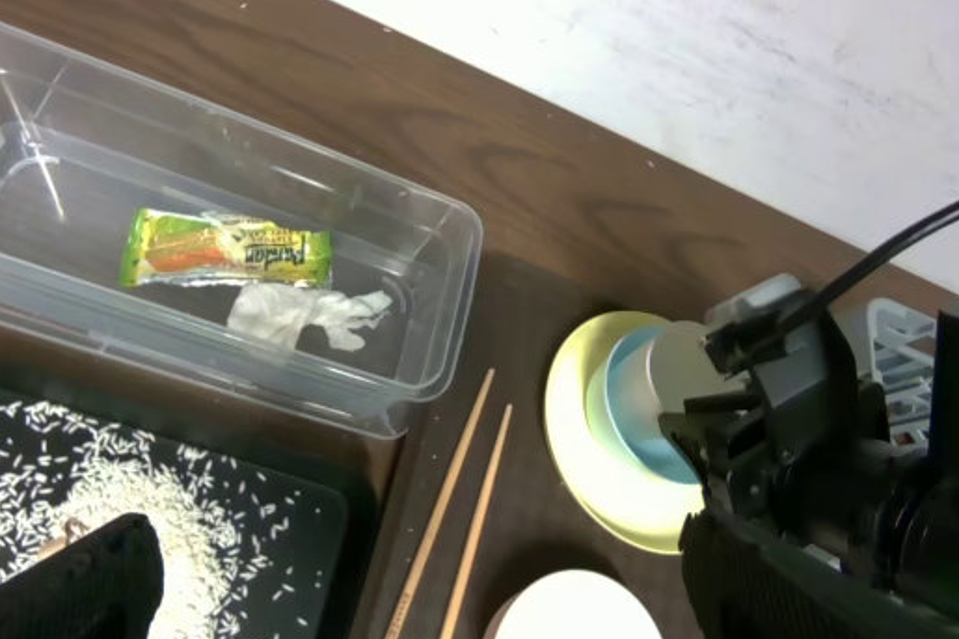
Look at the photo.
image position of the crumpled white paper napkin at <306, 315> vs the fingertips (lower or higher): Higher
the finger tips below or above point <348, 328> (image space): Below
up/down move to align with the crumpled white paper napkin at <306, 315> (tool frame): Down: 95 mm
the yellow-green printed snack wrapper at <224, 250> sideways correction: Left: 132 mm
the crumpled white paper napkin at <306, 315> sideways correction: Left: 73 mm
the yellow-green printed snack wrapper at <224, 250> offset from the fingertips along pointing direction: 321 mm
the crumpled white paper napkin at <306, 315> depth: 397 mm
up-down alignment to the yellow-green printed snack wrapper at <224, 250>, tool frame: Down: 61 mm
